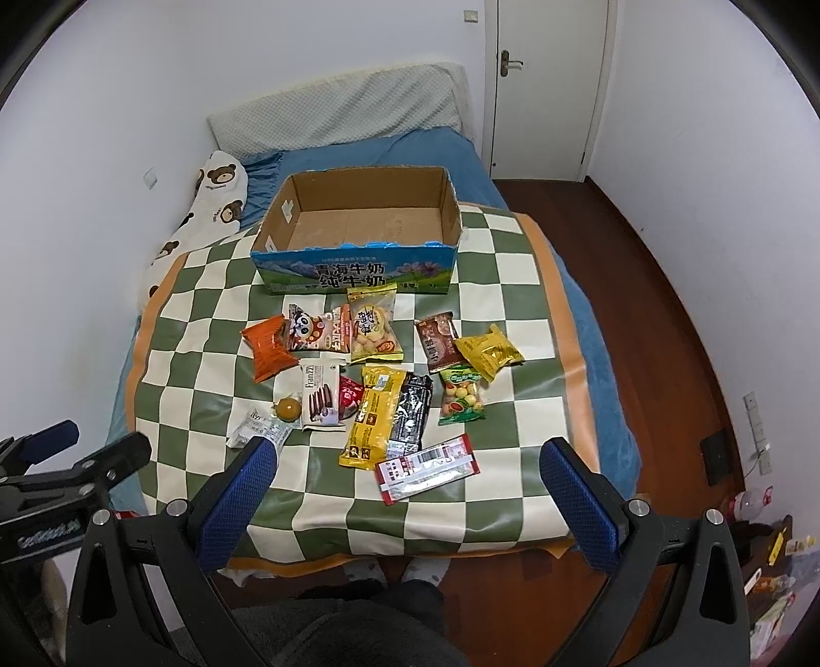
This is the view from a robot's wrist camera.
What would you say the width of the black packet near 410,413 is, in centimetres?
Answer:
4.6 cm
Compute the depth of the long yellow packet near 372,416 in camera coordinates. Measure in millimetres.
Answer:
436 mm
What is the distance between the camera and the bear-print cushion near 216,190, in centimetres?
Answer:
120.6 cm
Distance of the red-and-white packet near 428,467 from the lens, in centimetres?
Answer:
39.6 cm
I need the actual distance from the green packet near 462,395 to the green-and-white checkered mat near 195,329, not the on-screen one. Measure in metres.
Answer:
0.497 m
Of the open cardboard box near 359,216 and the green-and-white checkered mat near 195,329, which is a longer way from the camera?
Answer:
the open cardboard box
